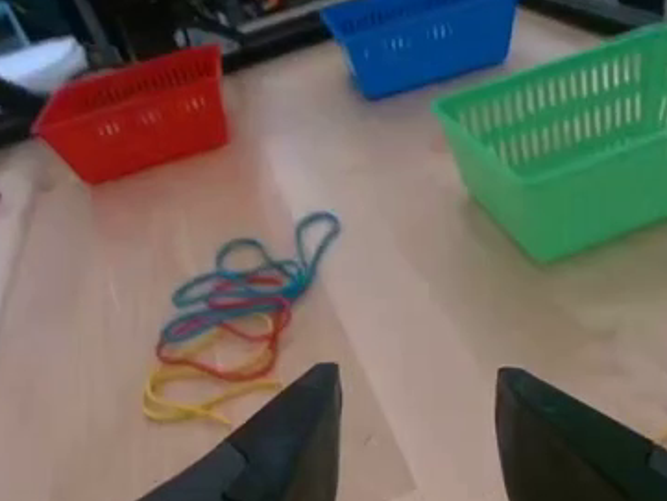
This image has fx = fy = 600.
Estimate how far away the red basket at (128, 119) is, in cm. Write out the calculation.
Real size ≈ 13.7 cm
Edge pixels: (48, 143), (221, 94)
Apparent size = √((221 - 48)² + (143 - 94)²) = 180 px
Depth = focal length × real size / apparent size = 600 × 13.7 / 180 = 45.7 cm
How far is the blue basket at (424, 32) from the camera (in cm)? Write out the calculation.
Real size ≈ 14.0 cm
Edge pixels: (346, 54), (517, 4)
Apparent size = √((517 - 346)² + (54 - 4)²) = 178 px
Depth = focal length × real size / apparent size = 600 × 14.0 / 178 = 47.2 cm
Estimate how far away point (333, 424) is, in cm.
9.0
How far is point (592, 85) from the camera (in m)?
0.349
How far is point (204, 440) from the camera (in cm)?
25.3
